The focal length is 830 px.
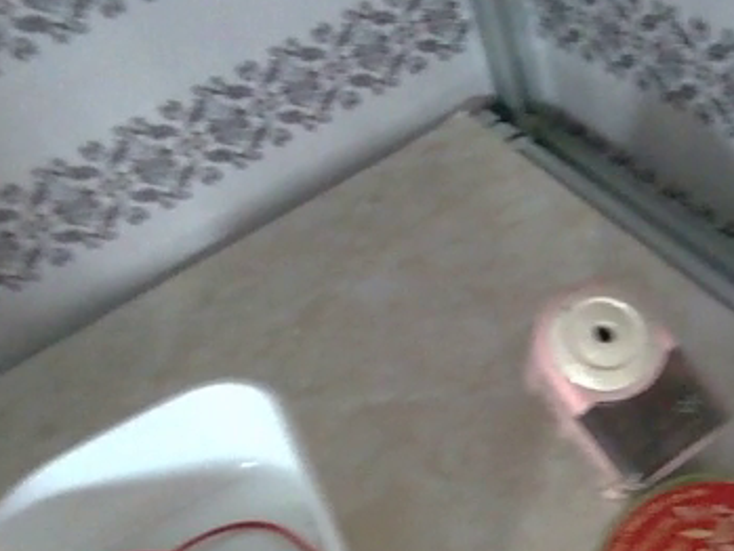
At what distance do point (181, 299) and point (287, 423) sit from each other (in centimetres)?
24.0

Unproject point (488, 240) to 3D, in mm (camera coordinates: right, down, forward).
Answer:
(80, -23, 540)

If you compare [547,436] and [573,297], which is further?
[547,436]

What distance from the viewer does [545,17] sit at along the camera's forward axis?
24.15 inches

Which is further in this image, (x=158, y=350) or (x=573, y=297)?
(x=158, y=350)

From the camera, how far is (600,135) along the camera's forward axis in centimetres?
62.5

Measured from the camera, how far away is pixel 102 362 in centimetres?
58.3

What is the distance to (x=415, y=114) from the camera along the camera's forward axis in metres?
0.675

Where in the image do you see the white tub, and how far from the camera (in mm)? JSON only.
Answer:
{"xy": [49, 505], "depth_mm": 428}

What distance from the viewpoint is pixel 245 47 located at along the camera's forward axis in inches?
23.59

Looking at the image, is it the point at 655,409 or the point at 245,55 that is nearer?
the point at 655,409

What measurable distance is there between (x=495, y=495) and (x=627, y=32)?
310mm

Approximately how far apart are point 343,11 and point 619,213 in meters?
0.246

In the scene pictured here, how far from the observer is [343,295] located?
54.9cm

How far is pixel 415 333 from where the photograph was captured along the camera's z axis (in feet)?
1.641

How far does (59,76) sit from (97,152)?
5.5cm

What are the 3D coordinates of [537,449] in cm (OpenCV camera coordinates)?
(8.6, 8.8, 40.9)

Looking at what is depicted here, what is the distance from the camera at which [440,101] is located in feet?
2.229
